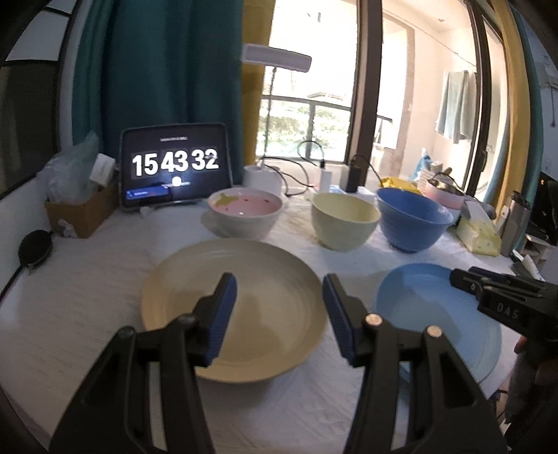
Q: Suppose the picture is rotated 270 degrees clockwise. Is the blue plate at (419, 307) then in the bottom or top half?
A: Top.
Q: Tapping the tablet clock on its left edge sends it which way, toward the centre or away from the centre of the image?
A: Toward the centre.
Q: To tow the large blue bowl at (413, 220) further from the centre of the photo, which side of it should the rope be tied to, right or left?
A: Right.
